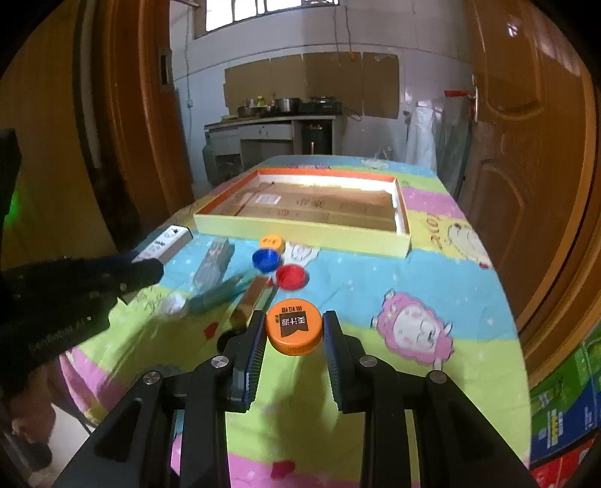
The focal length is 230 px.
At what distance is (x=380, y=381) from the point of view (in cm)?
6.1

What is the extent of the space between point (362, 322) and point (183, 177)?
420mm

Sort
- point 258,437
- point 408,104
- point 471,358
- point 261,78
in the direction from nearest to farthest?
point 258,437, point 471,358, point 408,104, point 261,78

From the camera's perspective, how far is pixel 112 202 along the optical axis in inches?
11.29

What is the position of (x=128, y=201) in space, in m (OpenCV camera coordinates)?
(-0.291, -0.096, 0.316)

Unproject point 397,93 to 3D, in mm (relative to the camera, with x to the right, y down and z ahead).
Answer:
(908, -1468, 1553)

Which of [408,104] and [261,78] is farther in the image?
[261,78]

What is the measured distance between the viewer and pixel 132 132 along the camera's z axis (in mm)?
274

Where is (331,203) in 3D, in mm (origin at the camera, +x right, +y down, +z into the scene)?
(58, -89, 372)

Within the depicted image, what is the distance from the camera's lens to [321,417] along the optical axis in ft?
0.42

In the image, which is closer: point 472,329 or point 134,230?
point 472,329

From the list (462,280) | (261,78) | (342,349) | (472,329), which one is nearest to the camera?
(342,349)

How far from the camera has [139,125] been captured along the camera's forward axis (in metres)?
0.28

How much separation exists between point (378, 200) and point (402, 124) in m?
1.91

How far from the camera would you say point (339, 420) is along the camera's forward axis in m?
0.12

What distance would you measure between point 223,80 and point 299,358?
9.220 ft

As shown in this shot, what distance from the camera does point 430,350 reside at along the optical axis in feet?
0.52

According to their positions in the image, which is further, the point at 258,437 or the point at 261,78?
the point at 261,78

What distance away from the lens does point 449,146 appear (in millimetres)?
1266

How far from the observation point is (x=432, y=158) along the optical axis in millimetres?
1204

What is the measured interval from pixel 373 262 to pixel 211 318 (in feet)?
0.60

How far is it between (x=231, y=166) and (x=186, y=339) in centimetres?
217.2

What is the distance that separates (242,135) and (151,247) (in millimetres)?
1936
